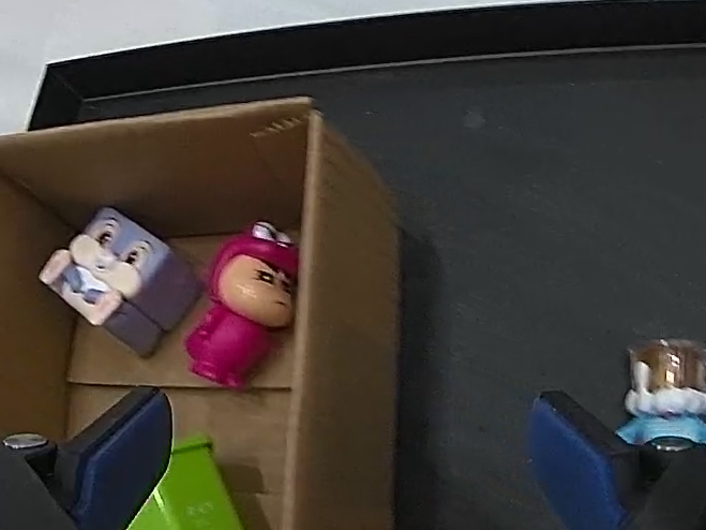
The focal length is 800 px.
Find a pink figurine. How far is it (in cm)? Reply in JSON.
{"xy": [250, 284], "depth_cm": 29.8}
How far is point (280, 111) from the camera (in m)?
0.256
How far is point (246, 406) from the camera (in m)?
0.314
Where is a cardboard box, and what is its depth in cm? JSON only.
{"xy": [303, 444], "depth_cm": 21.3}
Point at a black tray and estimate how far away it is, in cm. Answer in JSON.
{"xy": [601, 178], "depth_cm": 31.9}
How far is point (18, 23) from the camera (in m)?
0.473
